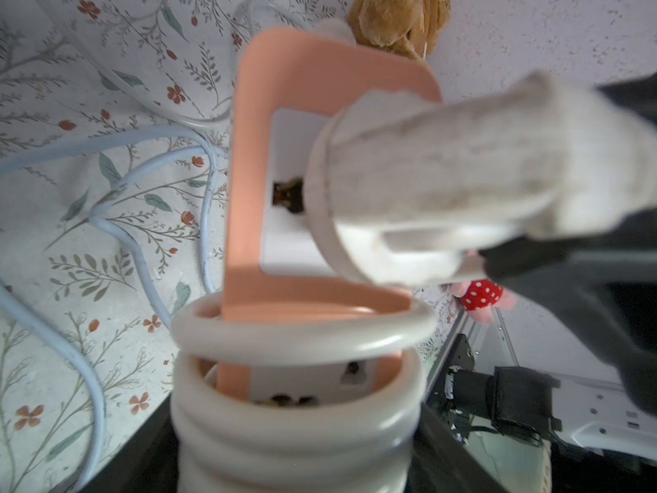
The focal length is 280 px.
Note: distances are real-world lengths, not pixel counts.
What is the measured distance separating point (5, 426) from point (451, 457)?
0.24m

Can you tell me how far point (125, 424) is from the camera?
18.4 centimetres

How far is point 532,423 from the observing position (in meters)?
0.41

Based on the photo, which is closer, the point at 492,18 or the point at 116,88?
the point at 116,88

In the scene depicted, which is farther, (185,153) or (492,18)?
(492,18)

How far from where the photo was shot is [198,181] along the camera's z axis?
0.24m

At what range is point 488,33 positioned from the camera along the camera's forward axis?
525 mm

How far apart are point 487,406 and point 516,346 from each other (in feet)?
1.30

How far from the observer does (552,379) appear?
42.6cm

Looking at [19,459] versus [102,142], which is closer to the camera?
[19,459]

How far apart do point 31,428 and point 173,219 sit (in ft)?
0.51

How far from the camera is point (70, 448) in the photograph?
16.3 centimetres

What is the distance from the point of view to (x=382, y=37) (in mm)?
369

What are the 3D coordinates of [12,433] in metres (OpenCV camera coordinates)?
(-0.191, 0.106, 0.146)

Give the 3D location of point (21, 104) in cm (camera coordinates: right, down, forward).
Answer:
(-20.8, -9.1, 16.4)

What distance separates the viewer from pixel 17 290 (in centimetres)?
15.4

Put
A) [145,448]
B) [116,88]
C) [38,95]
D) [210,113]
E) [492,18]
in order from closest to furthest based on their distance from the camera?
[145,448] → [38,95] → [116,88] → [210,113] → [492,18]

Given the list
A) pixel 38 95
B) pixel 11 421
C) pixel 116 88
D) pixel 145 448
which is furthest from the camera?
pixel 116 88

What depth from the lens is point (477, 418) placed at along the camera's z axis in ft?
1.56

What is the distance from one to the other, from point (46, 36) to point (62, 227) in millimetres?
133

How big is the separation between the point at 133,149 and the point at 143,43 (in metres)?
0.09

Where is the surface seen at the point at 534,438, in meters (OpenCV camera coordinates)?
(0.276, 0.243, 0.410)

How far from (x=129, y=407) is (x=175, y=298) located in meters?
0.08
